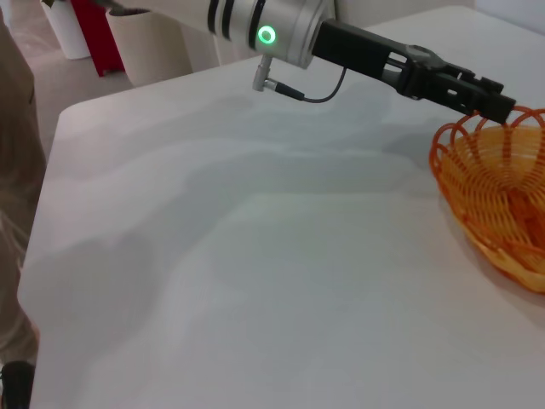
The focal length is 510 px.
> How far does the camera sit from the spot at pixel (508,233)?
348 mm.
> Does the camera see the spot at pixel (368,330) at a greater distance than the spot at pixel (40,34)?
Nope.
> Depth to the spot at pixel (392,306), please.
317 mm.
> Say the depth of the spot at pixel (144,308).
356 mm.
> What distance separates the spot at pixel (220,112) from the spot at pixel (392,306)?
367 mm.
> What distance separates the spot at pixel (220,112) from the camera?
610 mm.
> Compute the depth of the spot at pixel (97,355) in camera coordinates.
328 mm.
